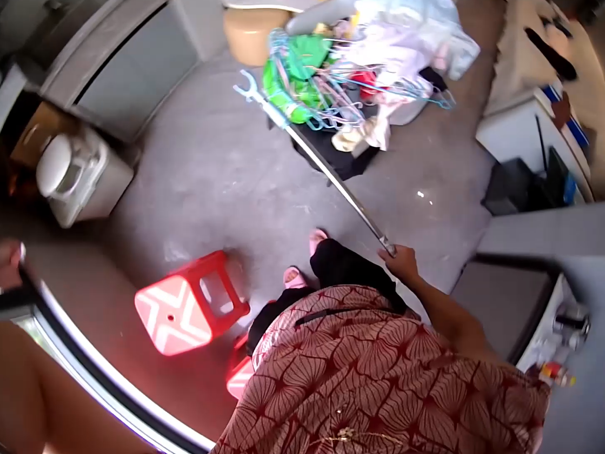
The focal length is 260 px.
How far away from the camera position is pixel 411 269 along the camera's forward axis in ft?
1.77

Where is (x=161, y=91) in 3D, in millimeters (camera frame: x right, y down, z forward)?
(-815, -794, 1182)

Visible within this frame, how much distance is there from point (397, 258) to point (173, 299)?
727 millimetres

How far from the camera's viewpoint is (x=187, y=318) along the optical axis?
800 mm

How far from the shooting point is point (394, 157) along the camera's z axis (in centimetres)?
124.6

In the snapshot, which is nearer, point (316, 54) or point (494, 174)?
point (316, 54)

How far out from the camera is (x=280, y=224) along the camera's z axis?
1.29 m

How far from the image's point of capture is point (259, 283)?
49.12 inches

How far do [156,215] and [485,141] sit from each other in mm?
1944

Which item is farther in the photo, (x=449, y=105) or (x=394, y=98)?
(x=394, y=98)

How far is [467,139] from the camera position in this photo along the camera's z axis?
124.3 centimetres

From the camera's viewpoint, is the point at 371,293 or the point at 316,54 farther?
the point at 316,54

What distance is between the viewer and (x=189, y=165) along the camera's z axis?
3.984ft

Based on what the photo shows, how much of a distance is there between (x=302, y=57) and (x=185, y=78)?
2.984ft

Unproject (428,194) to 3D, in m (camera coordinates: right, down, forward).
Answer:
(0.684, -0.175, 1.262)

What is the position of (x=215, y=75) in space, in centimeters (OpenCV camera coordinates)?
(-47.7, -84.4, 119.0)

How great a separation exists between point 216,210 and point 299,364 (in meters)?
1.11

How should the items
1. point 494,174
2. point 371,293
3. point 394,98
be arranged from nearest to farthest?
point 371,293, point 394,98, point 494,174

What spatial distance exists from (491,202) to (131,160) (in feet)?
7.02

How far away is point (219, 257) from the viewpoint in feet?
4.00

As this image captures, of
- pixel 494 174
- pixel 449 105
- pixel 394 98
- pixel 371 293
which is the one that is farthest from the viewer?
pixel 494 174

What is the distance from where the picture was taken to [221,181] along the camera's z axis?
1245mm

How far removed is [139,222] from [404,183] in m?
1.41
